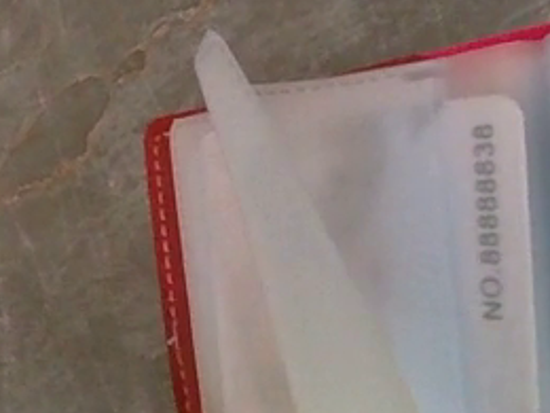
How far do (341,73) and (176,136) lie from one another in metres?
0.032

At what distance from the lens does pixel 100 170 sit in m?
0.174

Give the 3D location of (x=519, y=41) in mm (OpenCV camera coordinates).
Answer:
(32, -22, 110)

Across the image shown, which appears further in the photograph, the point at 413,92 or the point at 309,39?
the point at 309,39

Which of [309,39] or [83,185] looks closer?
[309,39]

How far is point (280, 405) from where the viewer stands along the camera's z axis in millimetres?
128

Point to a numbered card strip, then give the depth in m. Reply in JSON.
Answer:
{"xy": [489, 236], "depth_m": 0.104}

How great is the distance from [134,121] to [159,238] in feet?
0.092

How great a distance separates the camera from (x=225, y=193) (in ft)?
0.438

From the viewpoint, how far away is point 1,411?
8.13 inches

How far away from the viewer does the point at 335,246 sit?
0.120 m

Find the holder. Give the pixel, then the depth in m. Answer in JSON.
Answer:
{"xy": [163, 276], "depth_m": 0.152}

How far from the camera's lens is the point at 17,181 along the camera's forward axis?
7.71 inches

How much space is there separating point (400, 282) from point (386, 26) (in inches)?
1.55

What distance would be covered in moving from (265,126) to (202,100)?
0.026 meters

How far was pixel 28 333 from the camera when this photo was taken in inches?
7.72

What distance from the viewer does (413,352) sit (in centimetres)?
11.1

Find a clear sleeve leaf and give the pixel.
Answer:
[292, 352]

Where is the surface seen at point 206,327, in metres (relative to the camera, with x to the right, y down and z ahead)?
(-0.012, 0.020, 0.139)

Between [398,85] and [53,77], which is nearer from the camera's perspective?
[398,85]
